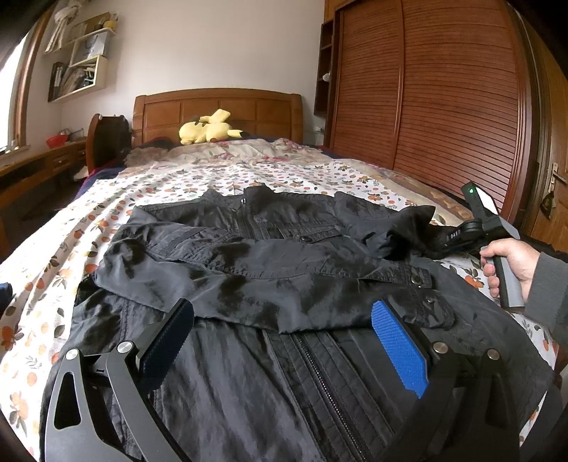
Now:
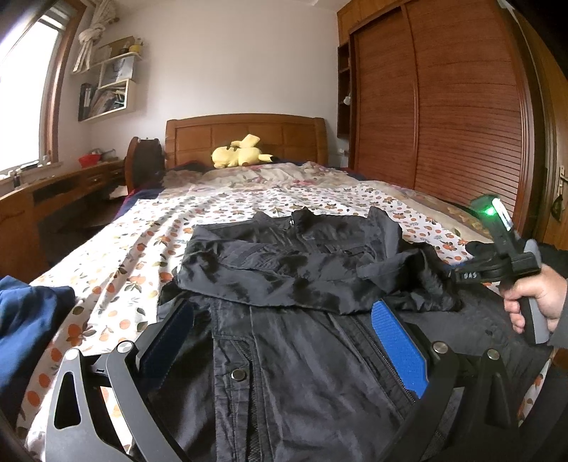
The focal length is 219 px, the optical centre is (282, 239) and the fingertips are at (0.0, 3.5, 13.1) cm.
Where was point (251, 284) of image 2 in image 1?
[172, 282]
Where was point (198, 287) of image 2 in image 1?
[112, 285]
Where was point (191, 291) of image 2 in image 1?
[105, 290]
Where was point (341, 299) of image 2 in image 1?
[282, 310]
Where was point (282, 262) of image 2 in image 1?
[216, 252]
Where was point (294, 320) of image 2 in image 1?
[213, 338]
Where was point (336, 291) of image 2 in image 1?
[276, 298]
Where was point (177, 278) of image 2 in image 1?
[94, 273]
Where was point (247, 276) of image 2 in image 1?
[171, 271]
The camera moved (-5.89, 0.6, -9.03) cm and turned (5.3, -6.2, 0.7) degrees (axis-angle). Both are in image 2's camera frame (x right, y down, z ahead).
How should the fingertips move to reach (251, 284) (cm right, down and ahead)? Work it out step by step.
Match in image 1: (172, 282)
Lens distortion: too large to triangulate
Depth ~ 33.8 cm
Right of the camera ~ -4.9 cm
Down from the camera ~ 7.1 cm
From the fingertips = (right, down, depth) - fingertips = (-4.9, 7.1, 33.8) - (0.0, 3.5, 13.1) = (-4.9, 3.6, 20.7) cm
Between the fingers? no
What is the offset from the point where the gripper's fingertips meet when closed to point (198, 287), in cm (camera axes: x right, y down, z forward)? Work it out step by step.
Match in image 1: (112, 285)
Lens distortion: too large to triangulate
Depth ~ 31.8 cm
Right of the camera ~ -13.1 cm
Down from the camera ~ 7.6 cm
From the fingertips = (right, down, depth) - fingertips = (-13.1, 7.6, 31.8) - (0.0, 3.5, 13.1) = (-13.1, 4.1, 18.7) cm
Between the fingers? no
